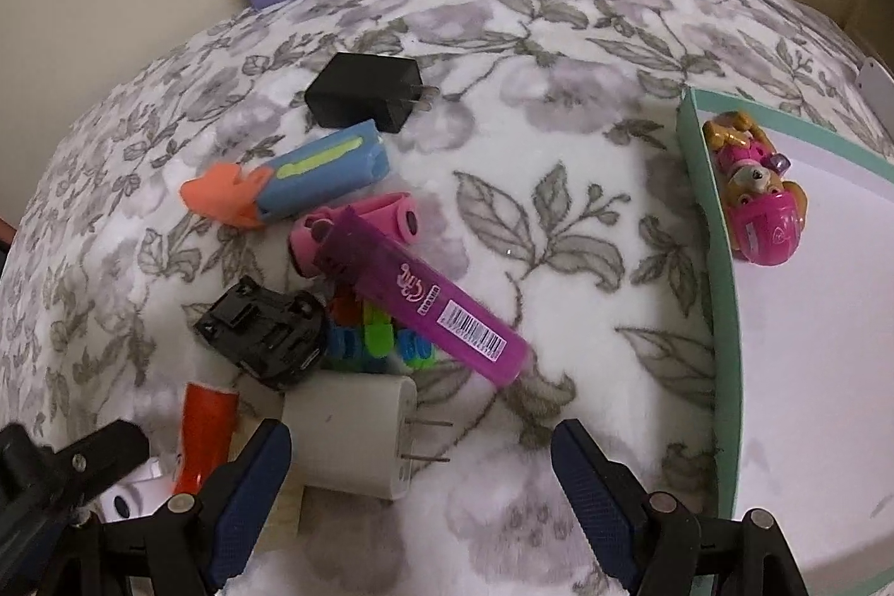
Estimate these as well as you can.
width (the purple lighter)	19 millimeters
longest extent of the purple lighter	85 millimeters
